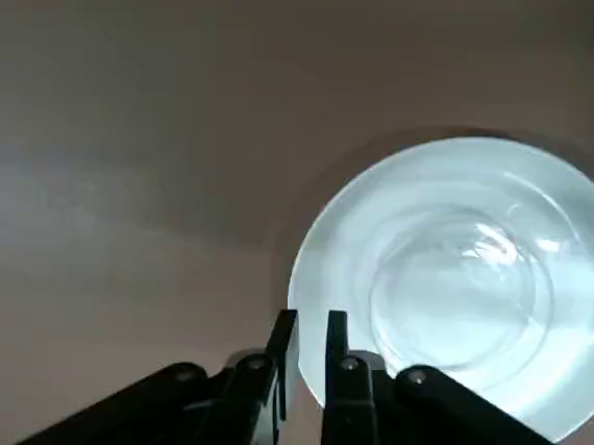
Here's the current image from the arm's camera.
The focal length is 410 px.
To grasp the white plate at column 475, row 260, the jaws have to slide right.
Pointing the TCP at the white plate means moving it in the image up.
